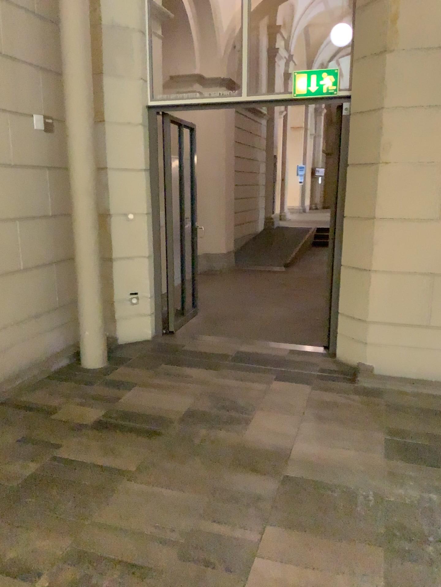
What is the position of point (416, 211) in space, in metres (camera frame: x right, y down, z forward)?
(1.44, -0.60, 3.62)

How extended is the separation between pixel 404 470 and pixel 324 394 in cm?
100

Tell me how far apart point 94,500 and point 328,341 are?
2614mm

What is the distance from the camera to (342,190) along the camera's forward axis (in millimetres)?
4016

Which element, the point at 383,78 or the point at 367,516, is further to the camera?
the point at 383,78

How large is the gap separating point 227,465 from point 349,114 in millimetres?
2794

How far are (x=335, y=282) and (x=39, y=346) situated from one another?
8.47 feet

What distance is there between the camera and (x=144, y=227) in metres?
4.47

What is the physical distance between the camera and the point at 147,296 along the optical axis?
15.0 ft

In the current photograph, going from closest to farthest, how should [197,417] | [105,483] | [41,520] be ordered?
[41,520]
[105,483]
[197,417]

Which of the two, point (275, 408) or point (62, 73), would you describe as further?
point (62, 73)

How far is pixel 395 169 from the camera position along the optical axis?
141 inches

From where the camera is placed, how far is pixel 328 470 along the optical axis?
2578mm

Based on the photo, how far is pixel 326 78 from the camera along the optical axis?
401 cm

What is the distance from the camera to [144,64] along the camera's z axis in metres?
4.32

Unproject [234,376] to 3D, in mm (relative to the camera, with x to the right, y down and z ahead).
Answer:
(102, 670, 3881)

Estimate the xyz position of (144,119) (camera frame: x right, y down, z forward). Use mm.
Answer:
(-681, -1534, 4340)

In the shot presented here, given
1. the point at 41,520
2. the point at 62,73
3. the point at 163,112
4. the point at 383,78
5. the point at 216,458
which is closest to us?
the point at 41,520

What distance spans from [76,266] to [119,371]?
0.99 metres

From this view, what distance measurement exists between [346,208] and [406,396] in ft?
5.03

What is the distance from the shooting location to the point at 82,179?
3.72m

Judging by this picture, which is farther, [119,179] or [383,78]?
[119,179]

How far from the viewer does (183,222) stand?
195 inches
